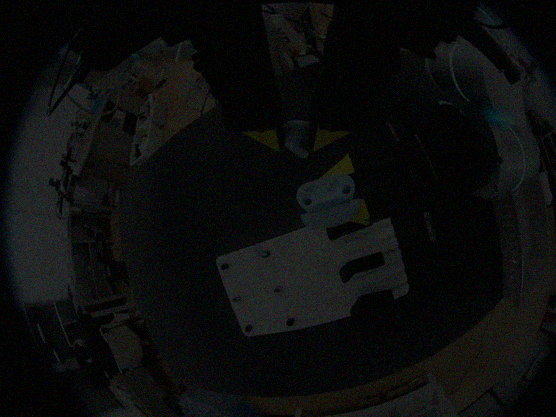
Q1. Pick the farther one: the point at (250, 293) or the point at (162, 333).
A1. Checking the point at (250, 293) against the point at (162, 333), the farther from the camera turns out to be the point at (162, 333).

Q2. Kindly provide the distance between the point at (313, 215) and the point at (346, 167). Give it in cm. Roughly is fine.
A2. The point at (313, 215) and the point at (346, 167) sit about 6 cm from each other.

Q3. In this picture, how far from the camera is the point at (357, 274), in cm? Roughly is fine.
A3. The depth of the point at (357, 274) is 25 cm.

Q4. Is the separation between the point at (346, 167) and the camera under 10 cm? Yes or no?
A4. No

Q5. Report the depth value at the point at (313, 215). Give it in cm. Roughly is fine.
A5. Measured from the camera, the point at (313, 215) is 13 cm away.

